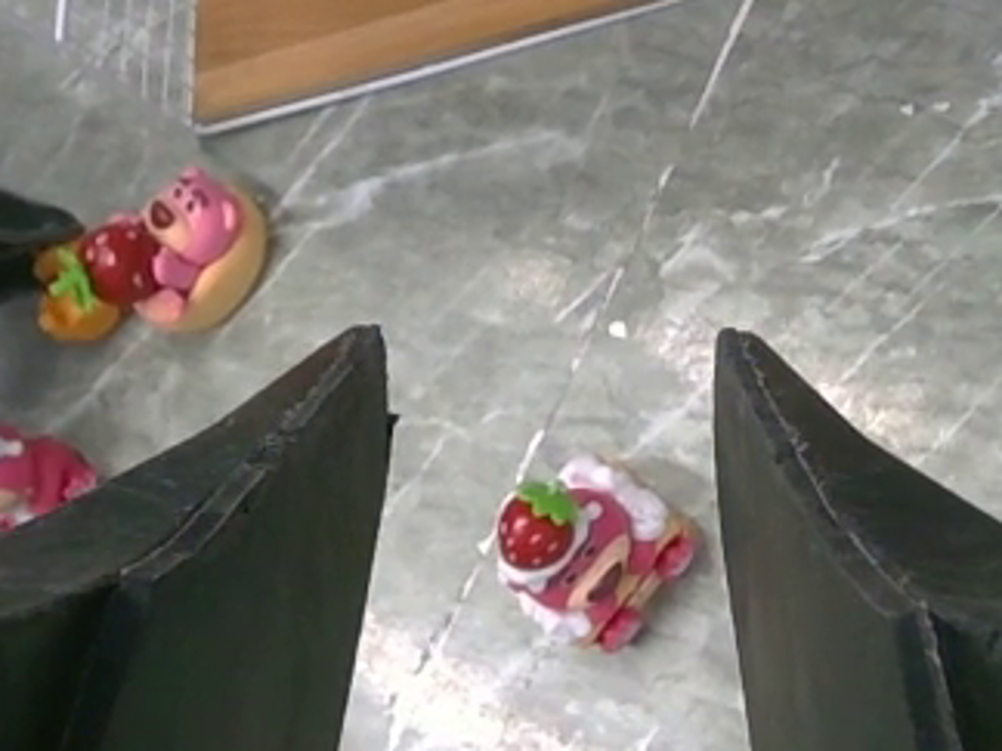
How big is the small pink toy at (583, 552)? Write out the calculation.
Physical span ~ 5.0 cm
Edge pixels: (531, 616), (641, 483)
Span in the image = sqrt((641 - 531)**2 + (616 - 483)**2) = 173 px
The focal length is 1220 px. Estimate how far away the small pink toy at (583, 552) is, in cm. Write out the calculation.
Distance from the camera = focal length * physical span / span in the image = 1220 * 5.0 / 173 = 35.3 cm
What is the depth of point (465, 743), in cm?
38.6
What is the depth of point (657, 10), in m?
0.45
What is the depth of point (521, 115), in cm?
45.6
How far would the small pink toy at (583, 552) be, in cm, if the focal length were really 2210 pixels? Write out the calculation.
Distance from the camera = focal length * physical span / span in the image = 2210 * 5.0 / 173 = 63.9 cm
